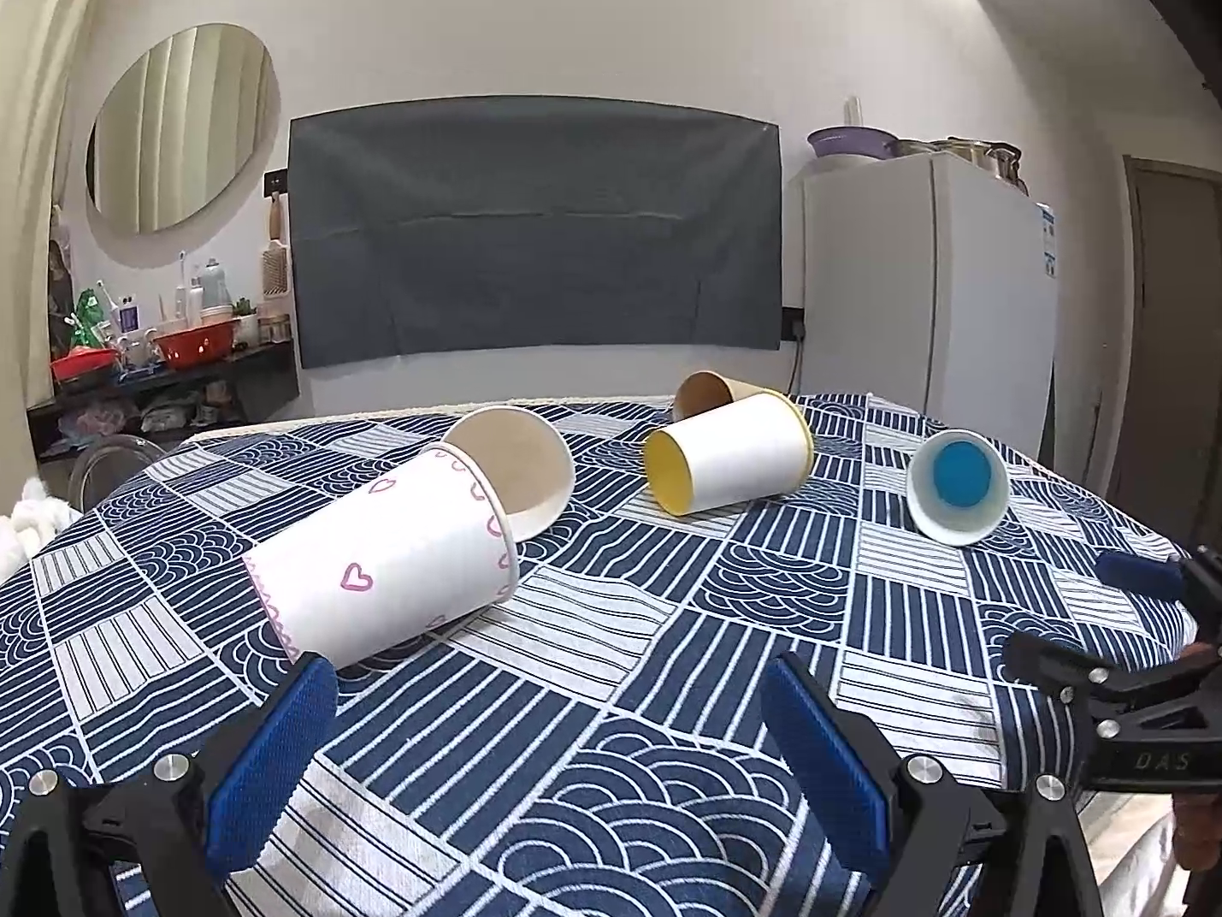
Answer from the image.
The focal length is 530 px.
camera to the blue-bottomed cup at (959, 488) distance pls
Answer: approx. 31.1 cm
Out of the blue patterned tablecloth at (634, 723) and the yellow-rimmed white cup at (728, 466), which is closer in?
Answer: the blue patterned tablecloth
checking depth order, the dark cloth-covered screen at (540, 227) or the white fridge at (933, 295) nearer the camera?
Answer: the white fridge
Before I do anything, I need to know how wide the yellow-rimmed white cup at (728, 466) is.
Answer: approx. 6.0 cm
